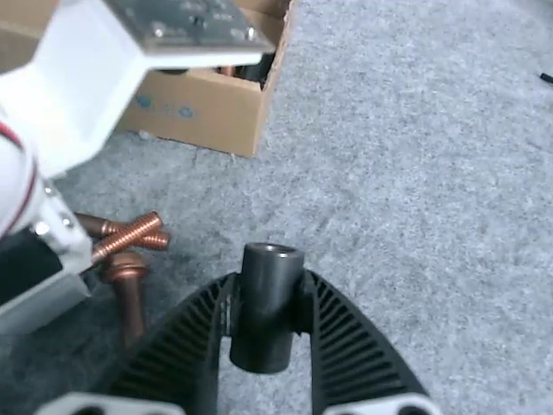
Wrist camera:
- For this image, determine the depth of the sleeve seen at x=264, y=305. Report lengths in millimeters. Leave out the unit.
= 121
- Please report the distance between the lens and the spot at x=337, y=40. Report lengths in millimeters. Leave out the unit.
= 307
- From this vantage point, how far off is the spot at x=471, y=169 in millimeters? Leave out the unit.
= 249
- I need to know if the spot at x=227, y=220 is closer than 130 millimetres to the camera.
= No.
- The spot at x=385, y=209 is further than the spot at x=491, y=338 by how much in millimeters? Leave out the unit.
= 34
- From this vantage point, how far off is the spot at x=89, y=373 in millimeters? Leave out the unit.
= 162
- I want to know how far the spot at x=482, y=347 is from the camera. Report lengths in millimeters. Leave out the unit.
= 187
